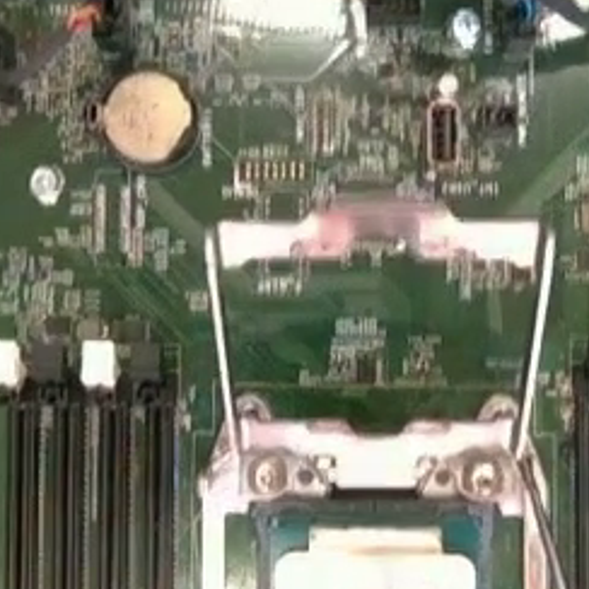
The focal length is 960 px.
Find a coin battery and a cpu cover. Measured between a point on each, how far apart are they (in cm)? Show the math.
Coin battery: pixel (148, 117), depth ≈ 21.1 cm
Cpu cover: pixel (380, 223), depth ≈ 21.2 cm
Gap across the image ≈ 5.6 cm
Depth gap = 21.2 − 21.1 = 0.1 cm
Distance = √(gap across the image² + depth gap²) = √(5.6² + 0.1²) = 5.6 cm
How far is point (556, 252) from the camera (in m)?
0.213
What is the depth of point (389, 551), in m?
0.203
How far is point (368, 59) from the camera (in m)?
0.217
